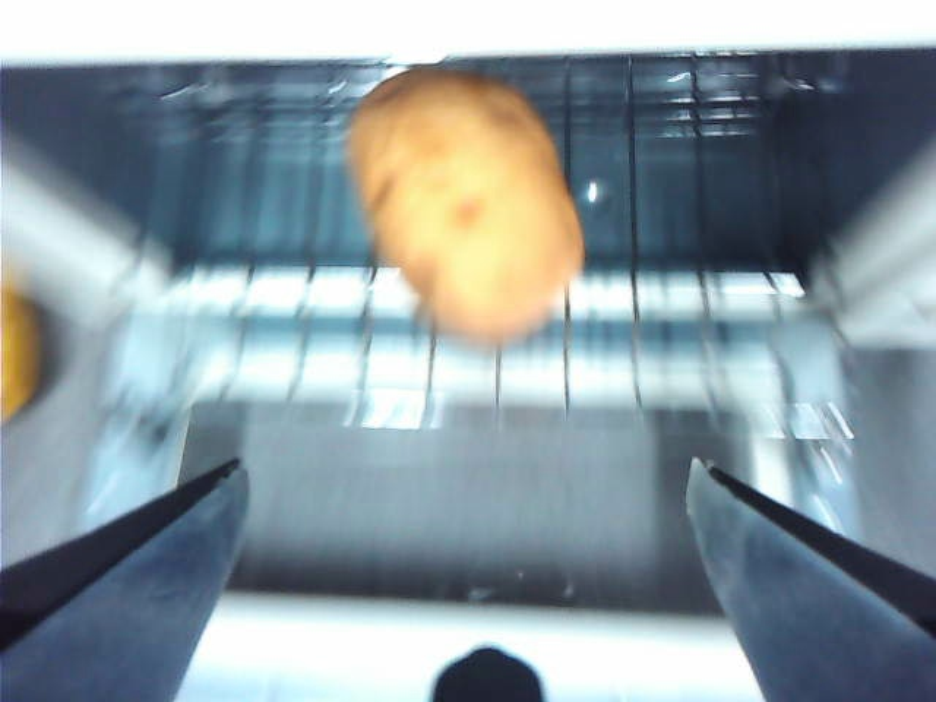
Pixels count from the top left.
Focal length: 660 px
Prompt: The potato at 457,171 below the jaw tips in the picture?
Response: no

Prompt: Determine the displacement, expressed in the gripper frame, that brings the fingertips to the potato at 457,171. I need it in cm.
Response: left 0.6 cm, up 5.3 cm, forward 6.9 cm

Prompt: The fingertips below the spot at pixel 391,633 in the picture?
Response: no

